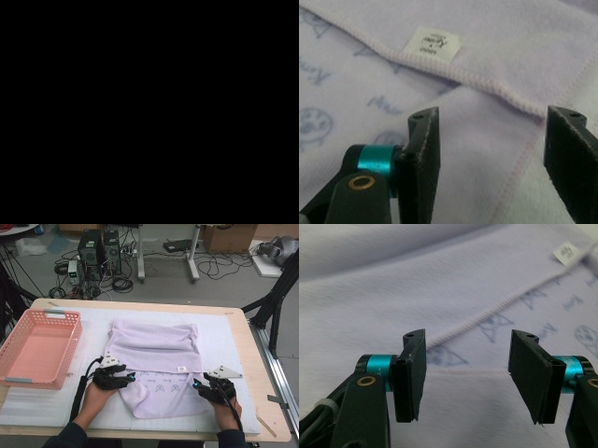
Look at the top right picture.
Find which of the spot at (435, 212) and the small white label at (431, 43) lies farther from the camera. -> The small white label at (431, 43)
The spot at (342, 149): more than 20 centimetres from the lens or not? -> No
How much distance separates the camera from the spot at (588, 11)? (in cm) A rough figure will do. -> About 18 centimetres
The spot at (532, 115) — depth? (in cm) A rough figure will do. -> About 14 centimetres
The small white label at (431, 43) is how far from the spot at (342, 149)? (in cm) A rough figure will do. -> About 8 centimetres
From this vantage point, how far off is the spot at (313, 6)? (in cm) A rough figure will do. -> About 19 centimetres
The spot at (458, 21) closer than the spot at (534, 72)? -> No
